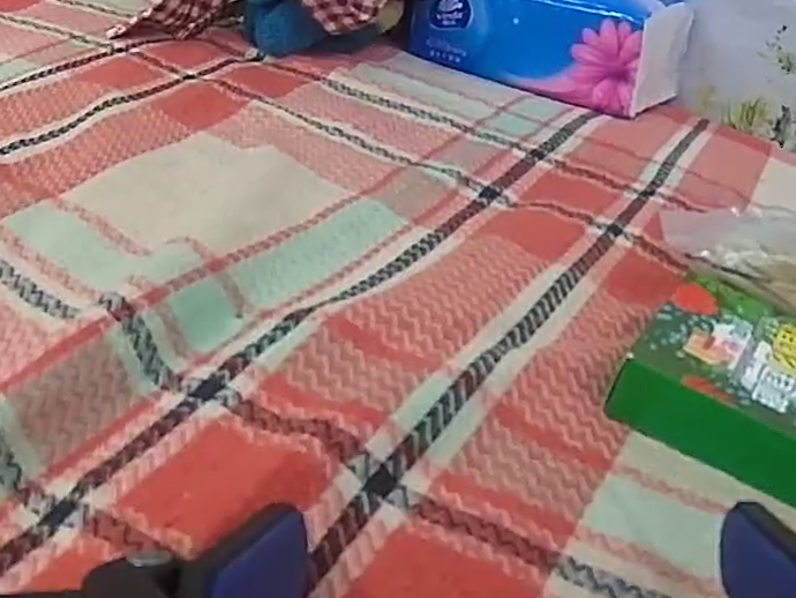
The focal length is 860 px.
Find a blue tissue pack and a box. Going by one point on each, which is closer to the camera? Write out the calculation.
Blue tissue pack: pixel (599, 40), depth ≈ 41.4 cm
Box: pixel (727, 379), depth ≈ 21.1 cm
Compare the depths: 21.1 < 41.4
Closer: box
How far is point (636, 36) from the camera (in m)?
0.405
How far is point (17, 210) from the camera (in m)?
0.232
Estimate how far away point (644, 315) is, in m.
0.261
